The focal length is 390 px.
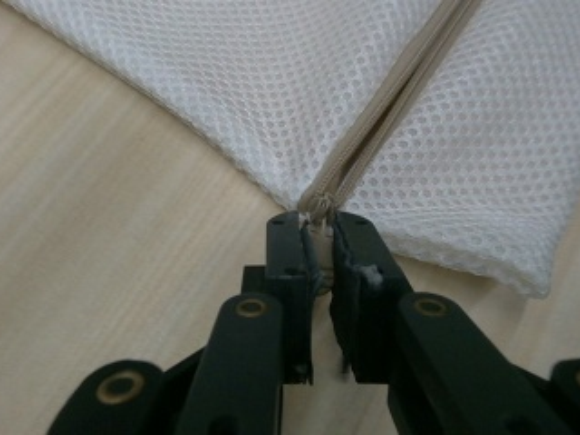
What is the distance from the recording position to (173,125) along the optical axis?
15.0 centimetres

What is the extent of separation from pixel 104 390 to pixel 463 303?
0.381ft

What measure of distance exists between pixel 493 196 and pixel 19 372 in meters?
0.166

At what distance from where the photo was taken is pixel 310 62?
0.493 feet

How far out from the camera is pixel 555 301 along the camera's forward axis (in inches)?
5.72

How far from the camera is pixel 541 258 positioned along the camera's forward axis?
0.117 m

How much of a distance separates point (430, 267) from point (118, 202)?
0.371 ft

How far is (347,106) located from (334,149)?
0.050 feet

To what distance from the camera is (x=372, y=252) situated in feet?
0.257

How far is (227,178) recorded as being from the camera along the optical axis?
14.2cm

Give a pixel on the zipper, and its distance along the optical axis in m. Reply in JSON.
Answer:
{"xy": [390, 118], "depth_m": 0.134}

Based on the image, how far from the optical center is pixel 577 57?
156 mm

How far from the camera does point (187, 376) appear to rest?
64 millimetres

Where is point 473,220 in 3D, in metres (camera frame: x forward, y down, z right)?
(0.129, 0.001, 0.060)

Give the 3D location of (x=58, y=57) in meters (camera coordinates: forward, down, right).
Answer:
(0.156, -0.065, -0.093)
